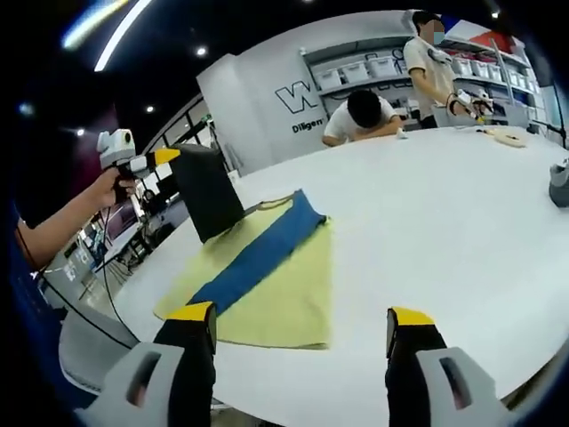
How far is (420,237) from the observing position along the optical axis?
230mm

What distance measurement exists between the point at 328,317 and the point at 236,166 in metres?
2.881

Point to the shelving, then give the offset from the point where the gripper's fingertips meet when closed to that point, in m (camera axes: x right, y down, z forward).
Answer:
(384,78), offset (0.987, -1.644, 1.321)

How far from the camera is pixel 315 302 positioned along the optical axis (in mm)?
213

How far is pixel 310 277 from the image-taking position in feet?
0.837

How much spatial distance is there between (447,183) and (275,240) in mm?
401

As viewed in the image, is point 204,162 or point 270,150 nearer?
point 204,162

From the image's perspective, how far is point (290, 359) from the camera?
15.7cm

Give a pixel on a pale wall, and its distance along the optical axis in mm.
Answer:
[267,98], 2413 mm

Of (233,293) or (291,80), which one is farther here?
(291,80)

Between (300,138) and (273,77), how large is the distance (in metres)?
1.092

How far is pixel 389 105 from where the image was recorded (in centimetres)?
94.0

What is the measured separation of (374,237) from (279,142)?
281.2cm

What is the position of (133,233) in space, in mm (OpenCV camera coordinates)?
(-760, 54, 649)

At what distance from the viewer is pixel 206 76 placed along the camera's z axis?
2.113 metres

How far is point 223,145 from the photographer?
8.406ft

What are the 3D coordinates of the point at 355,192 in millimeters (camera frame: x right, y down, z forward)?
(147, -72, 435)

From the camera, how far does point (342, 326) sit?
0.566 feet

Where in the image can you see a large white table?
(463, 213)

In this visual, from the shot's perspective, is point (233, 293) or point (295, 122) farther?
point (295, 122)
